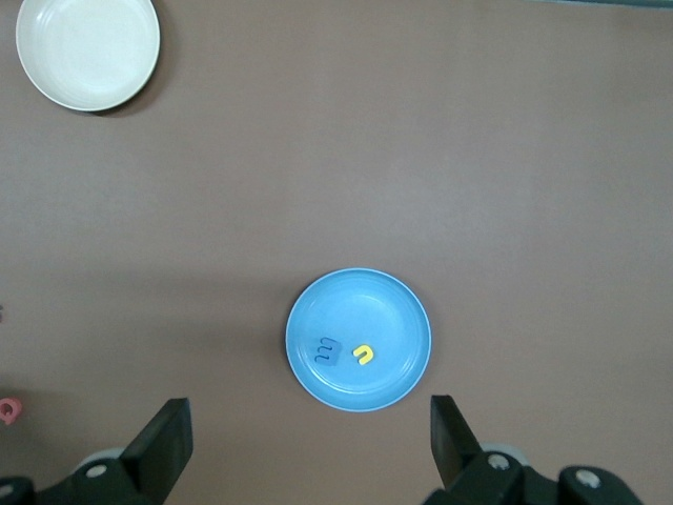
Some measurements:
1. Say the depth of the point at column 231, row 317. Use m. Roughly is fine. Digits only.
0.58
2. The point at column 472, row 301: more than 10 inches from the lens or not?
Yes.
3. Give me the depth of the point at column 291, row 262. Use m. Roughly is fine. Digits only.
0.57
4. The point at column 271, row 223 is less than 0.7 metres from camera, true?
Yes.
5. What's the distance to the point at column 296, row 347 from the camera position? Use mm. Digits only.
562
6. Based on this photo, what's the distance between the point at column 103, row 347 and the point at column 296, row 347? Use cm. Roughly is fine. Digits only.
28
